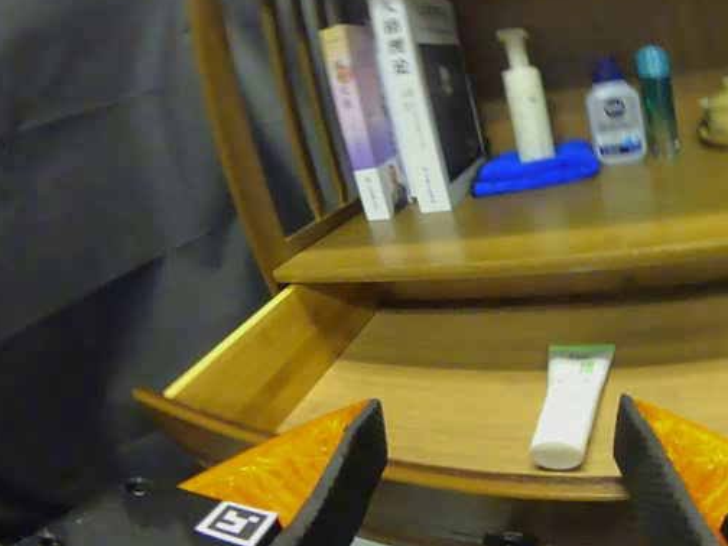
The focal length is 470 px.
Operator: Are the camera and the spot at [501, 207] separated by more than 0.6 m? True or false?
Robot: false
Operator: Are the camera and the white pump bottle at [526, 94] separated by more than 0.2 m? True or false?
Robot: true
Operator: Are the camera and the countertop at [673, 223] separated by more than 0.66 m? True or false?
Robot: false
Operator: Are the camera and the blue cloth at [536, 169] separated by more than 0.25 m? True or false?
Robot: true
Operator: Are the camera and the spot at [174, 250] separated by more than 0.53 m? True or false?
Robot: true
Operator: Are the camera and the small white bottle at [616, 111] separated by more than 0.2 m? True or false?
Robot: true
